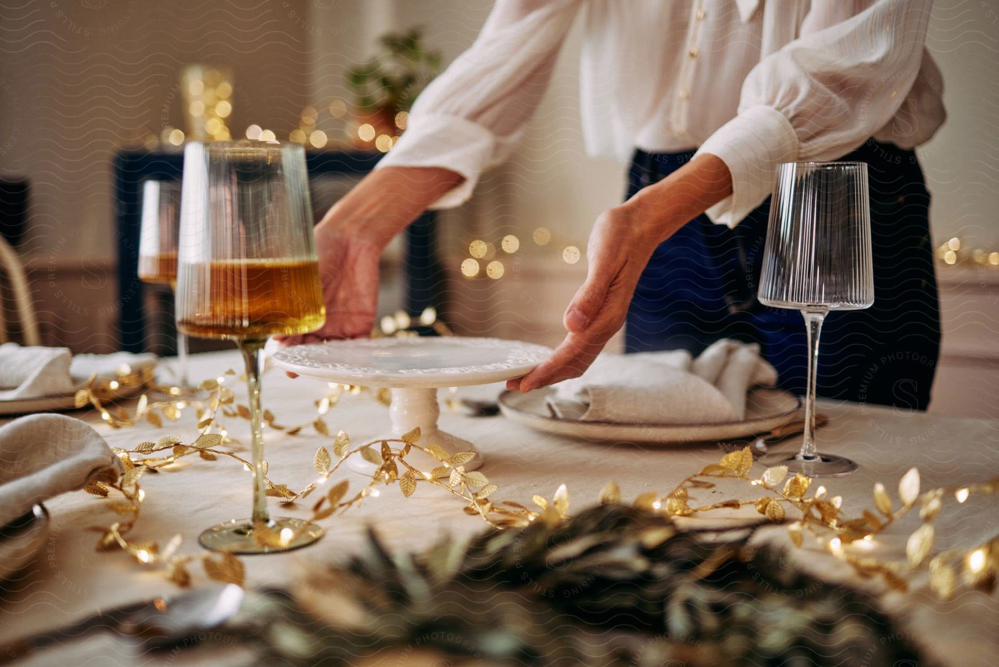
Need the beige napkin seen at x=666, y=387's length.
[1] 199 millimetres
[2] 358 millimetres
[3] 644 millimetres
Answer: [1]
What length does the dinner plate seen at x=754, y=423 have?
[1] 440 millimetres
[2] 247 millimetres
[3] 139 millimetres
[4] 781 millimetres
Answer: [2]
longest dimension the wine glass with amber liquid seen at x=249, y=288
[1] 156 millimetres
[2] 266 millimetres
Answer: [2]
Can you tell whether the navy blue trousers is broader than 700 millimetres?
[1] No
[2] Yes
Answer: [1]
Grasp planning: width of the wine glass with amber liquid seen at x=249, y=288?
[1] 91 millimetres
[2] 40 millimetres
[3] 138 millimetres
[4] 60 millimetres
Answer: [1]
